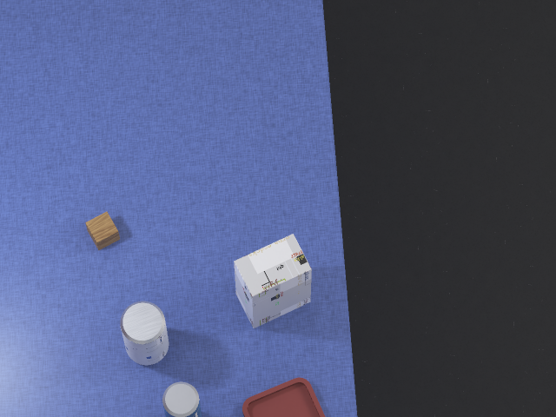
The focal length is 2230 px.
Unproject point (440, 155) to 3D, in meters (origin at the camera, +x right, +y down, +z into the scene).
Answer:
(0.309, -0.100, 4.231)

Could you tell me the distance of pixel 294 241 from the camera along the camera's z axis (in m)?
3.278

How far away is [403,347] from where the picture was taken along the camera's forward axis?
4103 mm

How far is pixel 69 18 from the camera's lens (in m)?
3.578

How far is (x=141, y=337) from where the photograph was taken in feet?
10.727

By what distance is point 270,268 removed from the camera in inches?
128.50

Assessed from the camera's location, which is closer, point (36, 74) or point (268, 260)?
point (268, 260)

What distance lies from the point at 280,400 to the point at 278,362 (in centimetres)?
6.1

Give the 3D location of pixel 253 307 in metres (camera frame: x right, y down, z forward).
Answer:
(-0.037, 0.147, 3.302)

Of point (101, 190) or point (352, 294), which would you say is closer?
point (101, 190)

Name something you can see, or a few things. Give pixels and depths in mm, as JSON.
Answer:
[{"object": "can", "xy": [144, 333], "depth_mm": 3272}, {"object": "box", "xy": [273, 281], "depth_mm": 3258}]

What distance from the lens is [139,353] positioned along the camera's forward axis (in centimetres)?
331.8

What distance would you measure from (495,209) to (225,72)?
84.3 centimetres

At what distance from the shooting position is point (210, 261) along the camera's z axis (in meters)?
3.438

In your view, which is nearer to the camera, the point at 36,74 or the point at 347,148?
the point at 36,74

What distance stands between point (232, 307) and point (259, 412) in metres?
0.171

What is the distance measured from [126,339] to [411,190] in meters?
1.063

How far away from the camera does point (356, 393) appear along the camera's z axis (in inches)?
160.36
